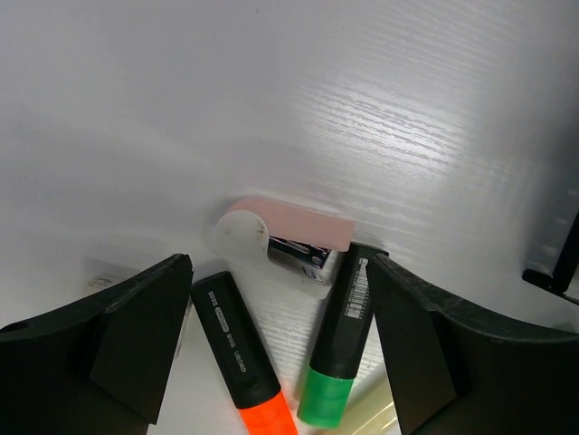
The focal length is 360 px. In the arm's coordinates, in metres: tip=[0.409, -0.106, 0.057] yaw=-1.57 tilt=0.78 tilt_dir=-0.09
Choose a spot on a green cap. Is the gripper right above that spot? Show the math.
Green cap: at (324, 398)
Spot straight below the gripper: (276, 251)
Error right in the image ≈ 0.026 m
Error up in the image ≈ -0.084 m
Image right, in the arm's axes = (cos(yaw), sin(yaw)) = (cos(-1.57), sin(-1.57)) = (0.001, -1.000)
Image up, in the arm's axes = (-sin(yaw), cos(yaw)) = (1.000, 0.001)
Move = error right × image right + error up × image up = 0.026 × (0.001, -1.000) + (-0.084) × (1.000, 0.001) = (-0.084, -0.026) m
Goal = tip + move = (0.409, -0.106) + (-0.084, -0.026) = (0.325, -0.132) m
Length of the move = √((-0.084)² + (-0.026)²) = 0.088 m
Lined up (within 0.02 m)? 0.088 ≥ 0.02, so no
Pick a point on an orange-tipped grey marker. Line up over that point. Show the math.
Orange-tipped grey marker: at (244, 362)
Spot straight below the gripper: (276, 251)
Error right in the image ≈ -0.017 m
Error up in the image ≈ -0.061 m
Image right, in the arm's axes = (cos(yaw), sin(yaw)) = (cos(-1.57), sin(-1.57)) = (0.001, -1.000)
Image up, in the arm's axes = (-sin(yaw), cos(yaw)) = (1.000, 0.001)
Move = error right × image right + error up × image up = -0.017 × (0.001, -1.000) + (-0.061) × (1.000, 0.001) = (-0.061, 0.017) m
Goal = tip + move = (0.409, -0.106) + (-0.061, 0.017) = (0.348, -0.089) m
Length of the move = √((-0.061)² + 0.017²) = 0.063 m
Lined up already (within 0.02 m)? 0.063 ≥ 0.02, so no
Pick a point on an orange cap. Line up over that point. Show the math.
Orange cap: at (270, 417)
Spot straight below the gripper: (276, 251)
Error right in the image ≈ -0.004 m
Error up in the image ≈ -0.094 m
Image right, in the arm's axes = (cos(yaw), sin(yaw)) = (cos(-1.57), sin(-1.57)) = (0.001, -1.000)
Image up, in the arm's axes = (-sin(yaw), cos(yaw)) = (1.000, 0.001)
Move = error right × image right + error up × image up = -0.004 × (0.001, -1.000) + (-0.094) × (1.000, 0.001) = (-0.094, 0.004) m
Goal = tip + move = (0.409, -0.106) + (-0.094, 0.004) = (0.315, -0.102) m
Length of the move = √((-0.094)² + 0.004²) = 0.094 m
Lined up already (within 0.02 m)? 0.094 ≥ 0.02, so no
